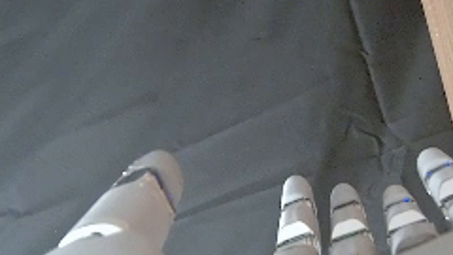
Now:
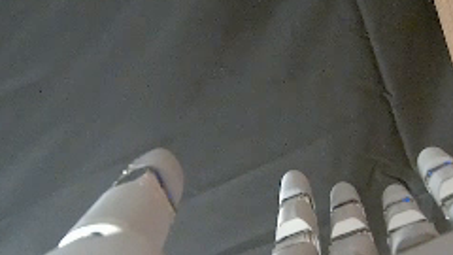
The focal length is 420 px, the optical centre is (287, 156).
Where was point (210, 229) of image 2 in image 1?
[192, 182]
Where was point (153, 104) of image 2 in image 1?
[138, 61]
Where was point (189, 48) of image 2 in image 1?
[173, 6]
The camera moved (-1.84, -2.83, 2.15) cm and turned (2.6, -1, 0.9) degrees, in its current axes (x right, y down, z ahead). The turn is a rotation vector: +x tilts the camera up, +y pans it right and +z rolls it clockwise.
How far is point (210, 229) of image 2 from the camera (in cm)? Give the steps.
Same point in image 1: (192, 182)
Lens distortion: small, but non-square pixels can throw off triangulation
Estimated depth: about 56.3 cm
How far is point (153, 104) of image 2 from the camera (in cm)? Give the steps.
Same point in image 1: (138, 61)
Lens distortion: small, but non-square pixels can throw off triangulation
Estimated depth: about 61.8 cm
